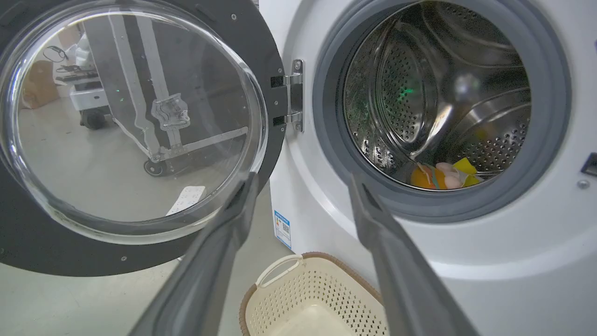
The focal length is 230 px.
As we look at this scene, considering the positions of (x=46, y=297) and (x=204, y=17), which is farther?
(x=46, y=297)

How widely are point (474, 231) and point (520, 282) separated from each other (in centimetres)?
7.3

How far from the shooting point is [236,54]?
1.169 feet

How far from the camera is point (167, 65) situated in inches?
12.41

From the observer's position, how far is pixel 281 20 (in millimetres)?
405

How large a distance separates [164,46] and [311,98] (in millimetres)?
251

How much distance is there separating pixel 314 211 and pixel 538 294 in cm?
37.3

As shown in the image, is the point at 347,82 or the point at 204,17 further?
the point at 347,82

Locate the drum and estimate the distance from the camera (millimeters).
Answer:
(442, 107), 608 millimeters

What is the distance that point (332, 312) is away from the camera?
538 millimetres

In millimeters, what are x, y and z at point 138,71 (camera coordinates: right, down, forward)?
(-211, -127, 297)

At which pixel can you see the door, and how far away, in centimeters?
[46,252], 27.0 centimeters

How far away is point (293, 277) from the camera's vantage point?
0.514 meters

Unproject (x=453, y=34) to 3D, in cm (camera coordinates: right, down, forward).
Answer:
(36.4, -30.7, 51.5)

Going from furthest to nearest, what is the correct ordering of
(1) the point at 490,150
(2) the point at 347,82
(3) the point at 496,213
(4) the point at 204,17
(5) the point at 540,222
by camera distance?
1. (1) the point at 490,150
2. (2) the point at 347,82
3. (4) the point at 204,17
4. (3) the point at 496,213
5. (5) the point at 540,222

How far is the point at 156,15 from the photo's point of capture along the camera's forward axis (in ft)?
0.941

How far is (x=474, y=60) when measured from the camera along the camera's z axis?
0.520 meters

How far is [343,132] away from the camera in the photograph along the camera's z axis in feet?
1.565

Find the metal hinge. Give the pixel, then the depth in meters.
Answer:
[294, 95], 0.451 meters

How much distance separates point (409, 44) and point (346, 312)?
0.692 m
